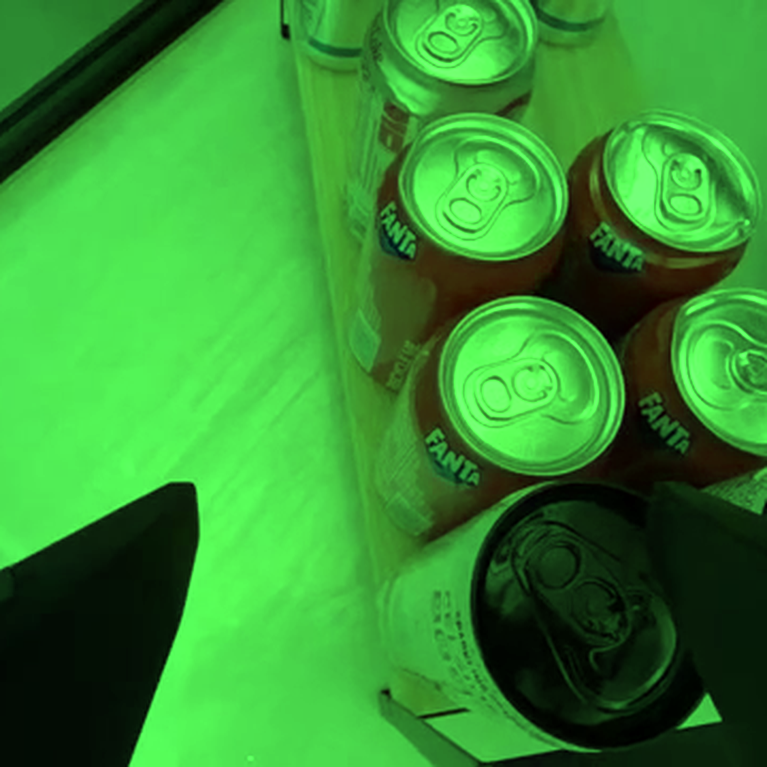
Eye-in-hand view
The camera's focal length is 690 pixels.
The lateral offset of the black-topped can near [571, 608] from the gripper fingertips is 36 millimetres right.
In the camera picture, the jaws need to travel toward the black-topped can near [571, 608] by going down.
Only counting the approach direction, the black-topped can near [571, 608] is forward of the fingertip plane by 24 millimetres.
